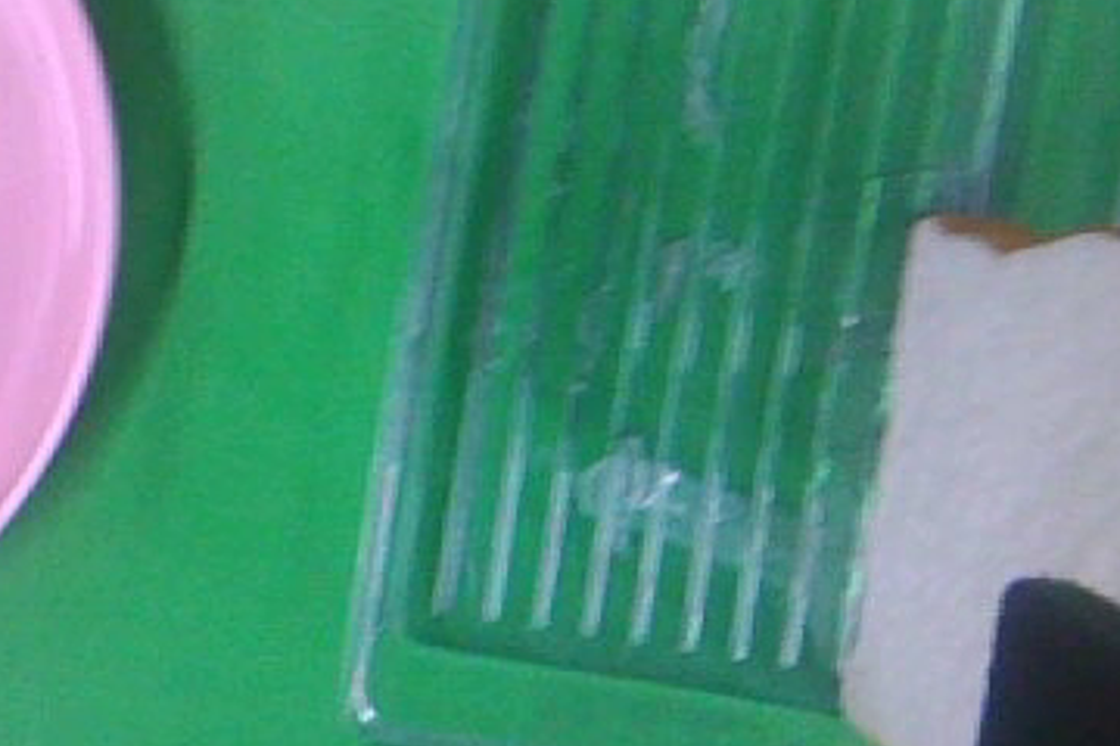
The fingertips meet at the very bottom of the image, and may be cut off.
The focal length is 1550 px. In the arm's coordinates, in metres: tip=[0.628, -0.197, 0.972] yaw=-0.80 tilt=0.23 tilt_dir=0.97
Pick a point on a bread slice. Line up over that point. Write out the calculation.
Bread slice: pixel (1109, 480)
Going straight down, the gripper lands at: (381, 309)
Error right in the picture ≈ 0.116 m
Error up in the picture ≈ -0.012 m
Picture right, in the arm's axes = (cos(yaw), sin(yaw)) = (cos(-0.80), sin(-0.80)) = (0.697, -0.717)
Picture up, in the arm's axes = (-sin(yaw), cos(yaw)) = (0.717, 0.697)
Move = error right × picture right + error up × picture up = 0.116 × (0.697, -0.717) + (-0.012) × (0.717, 0.697) = (0.072, -0.092) m
Goal = tip + move = (0.628, -0.197) + (0.072, -0.092) = (0.700, -0.289) m
Distance to move = √(0.072² + (-0.092)²) = 0.117 m
Lined up before moving (within 0.02 m)? 0.117 ≥ 0.02, so no
